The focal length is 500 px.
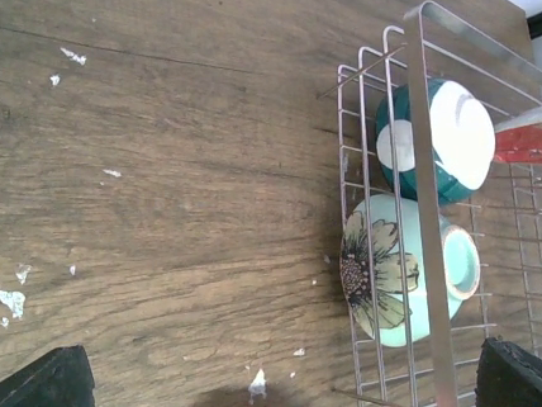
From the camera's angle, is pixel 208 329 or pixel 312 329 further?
pixel 312 329

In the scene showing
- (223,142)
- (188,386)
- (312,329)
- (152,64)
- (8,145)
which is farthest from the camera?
(312,329)

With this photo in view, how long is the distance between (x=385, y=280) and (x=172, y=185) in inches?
6.28

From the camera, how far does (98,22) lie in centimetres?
30.0

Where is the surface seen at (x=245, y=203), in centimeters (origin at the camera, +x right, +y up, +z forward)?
(-1.8, 0.0, 35.0)

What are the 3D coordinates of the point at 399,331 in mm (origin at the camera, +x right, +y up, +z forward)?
(93, -93, 360)

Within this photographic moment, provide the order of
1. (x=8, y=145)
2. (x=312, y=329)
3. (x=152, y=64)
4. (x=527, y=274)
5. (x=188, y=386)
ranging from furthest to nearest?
(x=527, y=274), (x=312, y=329), (x=152, y=64), (x=188, y=386), (x=8, y=145)

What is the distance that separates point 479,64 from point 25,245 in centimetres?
59.1

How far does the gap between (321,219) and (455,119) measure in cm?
13.2

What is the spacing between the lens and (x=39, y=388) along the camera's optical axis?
77 mm

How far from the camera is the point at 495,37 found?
27.23 inches

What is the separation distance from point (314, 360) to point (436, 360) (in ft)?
0.34

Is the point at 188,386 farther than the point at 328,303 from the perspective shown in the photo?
No

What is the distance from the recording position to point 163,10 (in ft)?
1.09

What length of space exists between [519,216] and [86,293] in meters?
0.56

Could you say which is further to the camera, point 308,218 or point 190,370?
point 308,218

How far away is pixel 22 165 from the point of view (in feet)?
0.85

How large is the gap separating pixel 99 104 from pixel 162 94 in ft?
0.14

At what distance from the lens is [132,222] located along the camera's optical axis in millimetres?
294

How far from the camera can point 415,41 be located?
32.8 centimetres

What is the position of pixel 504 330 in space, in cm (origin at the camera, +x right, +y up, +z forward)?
(26.7, -14.5, 56.2)

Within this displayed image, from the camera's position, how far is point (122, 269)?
285 mm

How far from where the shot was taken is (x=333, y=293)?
393 mm
